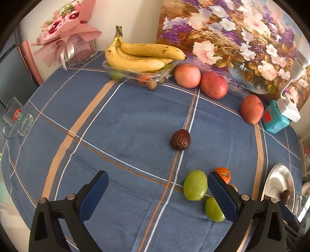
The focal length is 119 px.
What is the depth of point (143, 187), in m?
0.178
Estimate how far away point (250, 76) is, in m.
0.231
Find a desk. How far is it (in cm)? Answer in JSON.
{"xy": [126, 120], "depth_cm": 23.1}
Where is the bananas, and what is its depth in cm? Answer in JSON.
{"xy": [141, 56], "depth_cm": 25.5}
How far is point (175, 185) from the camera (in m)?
0.183
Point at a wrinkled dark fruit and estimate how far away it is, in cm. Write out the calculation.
Pixel: (180, 140)
Edge pixels: (172, 135), (190, 144)
Size in pixels = sqrt((190 - 172)^2 + (144 - 135)^2) = 20 px
Real size: about 3.4 cm
Distance = focal length * real size / size in pixels = 119 * 3.4 / 20 = 20.2 cm
